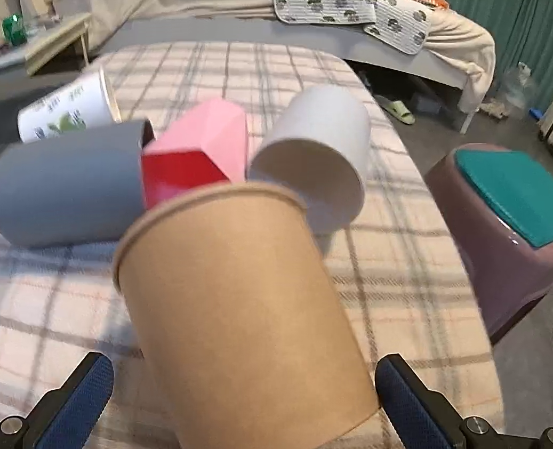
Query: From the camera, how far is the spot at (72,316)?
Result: 14.9 centimeters
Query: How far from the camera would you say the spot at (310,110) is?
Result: 19.4 centimeters
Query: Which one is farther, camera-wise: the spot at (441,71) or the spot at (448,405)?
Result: the spot at (441,71)
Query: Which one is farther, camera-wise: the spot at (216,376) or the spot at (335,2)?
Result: the spot at (335,2)
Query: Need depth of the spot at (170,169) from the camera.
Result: 16.1 centimeters
